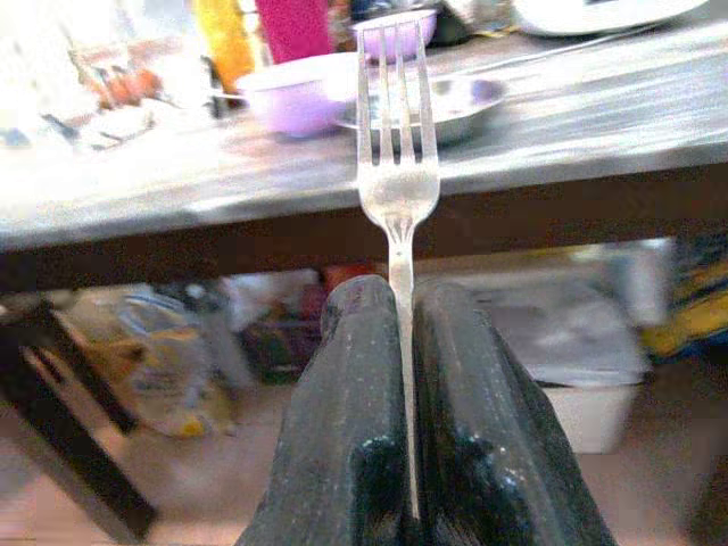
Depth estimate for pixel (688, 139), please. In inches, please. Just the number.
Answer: 12.8
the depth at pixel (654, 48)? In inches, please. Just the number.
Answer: 20.7
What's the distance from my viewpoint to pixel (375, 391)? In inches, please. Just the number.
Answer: 2.4
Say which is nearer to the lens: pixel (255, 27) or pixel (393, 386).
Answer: pixel (393, 386)
